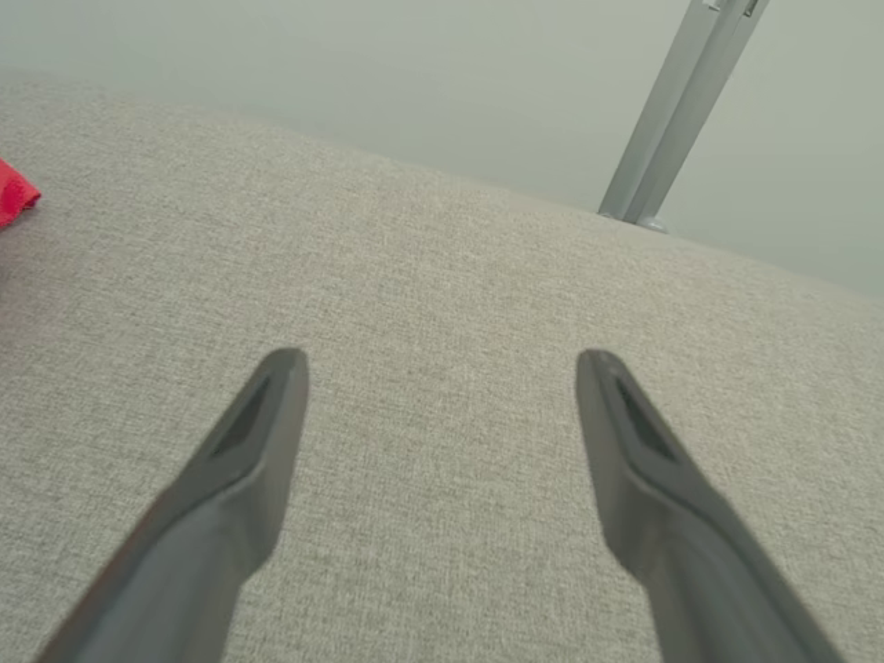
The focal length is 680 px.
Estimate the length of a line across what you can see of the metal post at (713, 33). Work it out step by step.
Real size ~ 6.3 cm
Edges: (682, 18), (742, 47)
Size in pixels = sqrt((742 - 682)**2 + (47 - 18)**2) = 67 px
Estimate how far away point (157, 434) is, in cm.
19.9
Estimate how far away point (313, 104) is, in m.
0.657
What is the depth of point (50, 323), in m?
0.220
